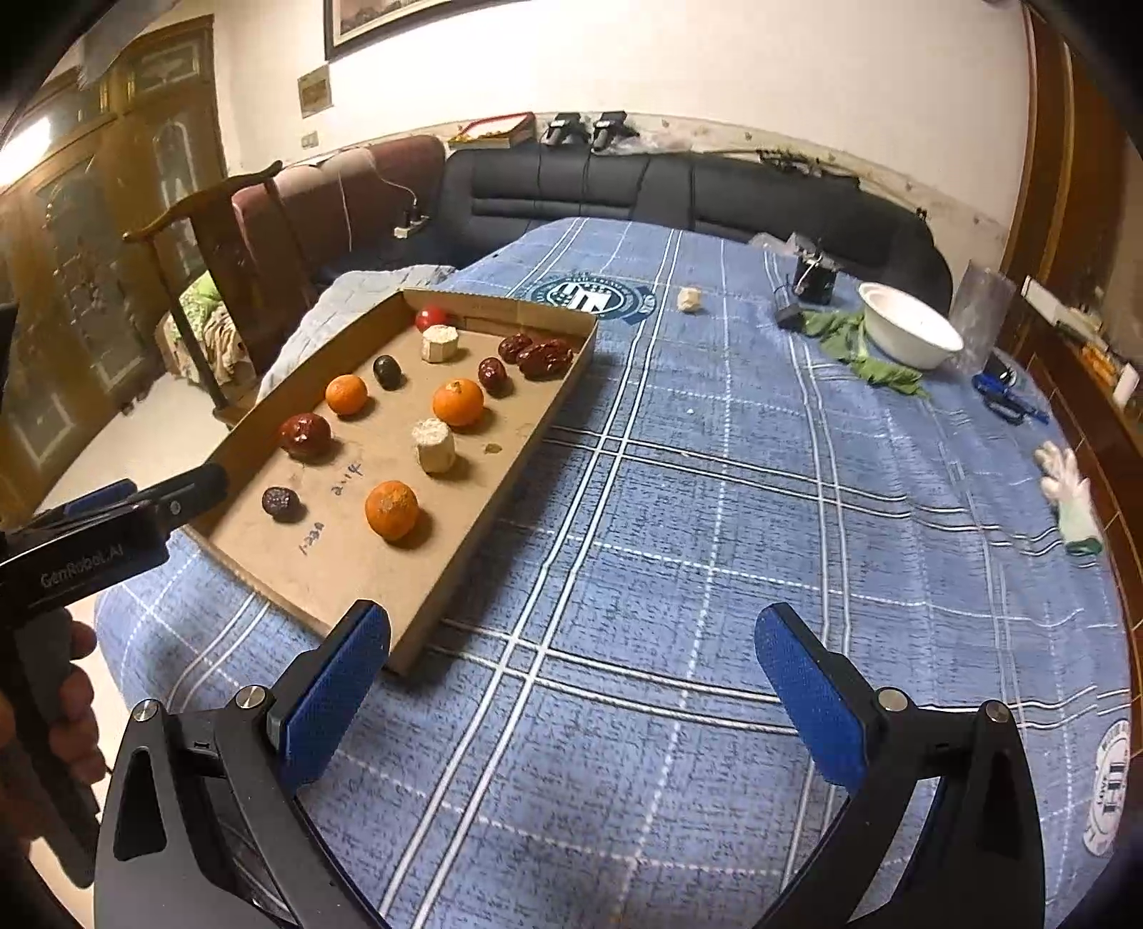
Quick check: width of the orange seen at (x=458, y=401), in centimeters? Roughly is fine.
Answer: 3 centimetres
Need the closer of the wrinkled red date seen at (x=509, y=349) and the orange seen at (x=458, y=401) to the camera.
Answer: the orange
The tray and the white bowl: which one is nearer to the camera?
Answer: the tray
